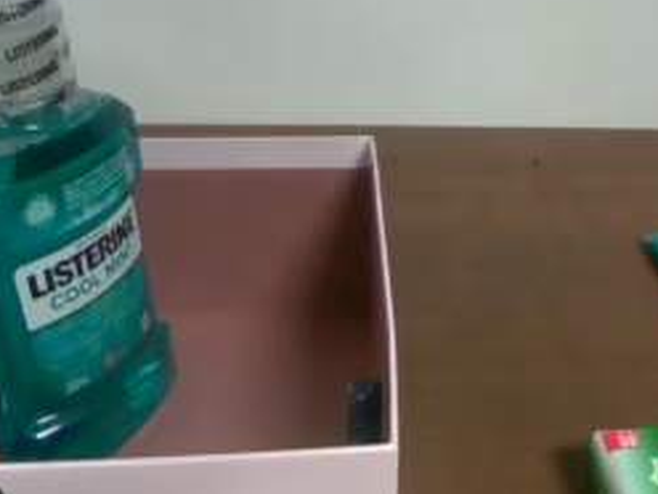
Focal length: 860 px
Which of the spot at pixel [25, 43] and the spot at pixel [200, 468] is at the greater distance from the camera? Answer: spot at pixel [25, 43]
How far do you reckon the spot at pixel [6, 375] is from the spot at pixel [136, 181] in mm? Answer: 79
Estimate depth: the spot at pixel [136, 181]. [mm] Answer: 318
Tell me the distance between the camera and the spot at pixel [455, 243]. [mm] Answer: 483
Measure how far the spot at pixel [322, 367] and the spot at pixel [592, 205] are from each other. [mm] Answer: 222
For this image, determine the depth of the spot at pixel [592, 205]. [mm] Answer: 517
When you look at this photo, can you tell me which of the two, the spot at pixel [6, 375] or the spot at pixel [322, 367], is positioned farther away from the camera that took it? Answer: spot at pixel [322, 367]
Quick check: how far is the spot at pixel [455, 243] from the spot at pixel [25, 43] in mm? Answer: 278
